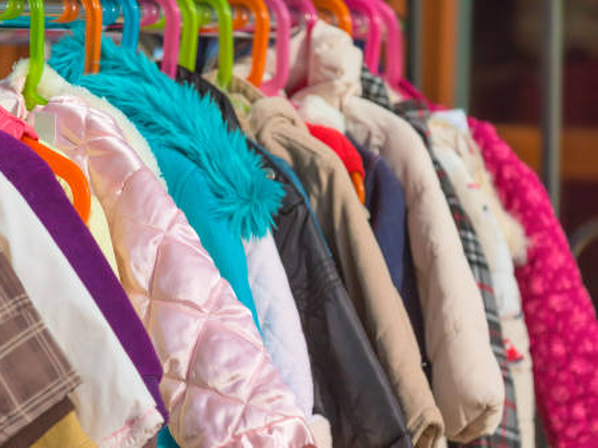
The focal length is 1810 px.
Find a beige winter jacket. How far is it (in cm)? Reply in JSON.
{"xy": [429, 244], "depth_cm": 180.1}
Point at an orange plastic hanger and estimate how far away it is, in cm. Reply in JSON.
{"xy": [66, 175], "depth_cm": 150.7}
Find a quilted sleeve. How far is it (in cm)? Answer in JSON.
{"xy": [190, 320], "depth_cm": 150.4}
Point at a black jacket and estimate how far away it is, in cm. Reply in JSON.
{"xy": [333, 342], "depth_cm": 167.0}
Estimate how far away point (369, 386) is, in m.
1.652
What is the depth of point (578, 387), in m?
1.955
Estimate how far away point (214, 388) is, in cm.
148.8
